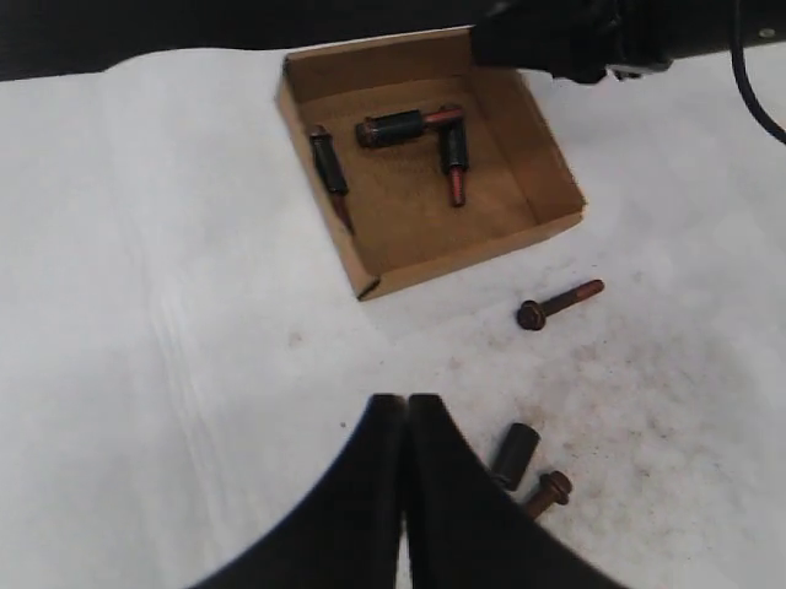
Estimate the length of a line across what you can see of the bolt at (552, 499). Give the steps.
Physical size ≈ 1.6 cm
Endpoints: (537, 489), (561, 505)
Apparent size = √((561 − 537)² + (505 − 489)²) = 29 px
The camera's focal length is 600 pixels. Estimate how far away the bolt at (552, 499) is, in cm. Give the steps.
Distance = focal length × physical size / apparent size = 600 × 1.6 / 29 = 33.1 cm
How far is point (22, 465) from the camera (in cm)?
27.5
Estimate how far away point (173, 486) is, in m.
0.29
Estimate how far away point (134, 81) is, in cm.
36.5
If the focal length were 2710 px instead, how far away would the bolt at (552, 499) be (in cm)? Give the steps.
Distance = focal length × physical size / apparent size = 2710 × 1.6 / 29 = 149.5 cm
